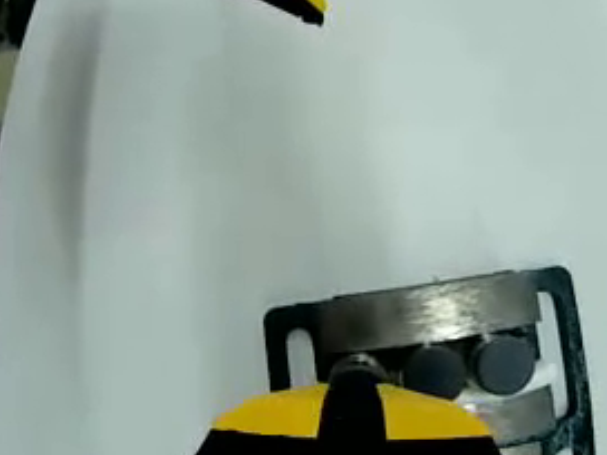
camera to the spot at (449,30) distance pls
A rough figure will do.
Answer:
9 inches.
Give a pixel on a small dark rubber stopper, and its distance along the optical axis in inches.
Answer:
(436,371), 5 inches
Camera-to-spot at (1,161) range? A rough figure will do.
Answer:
11 inches.
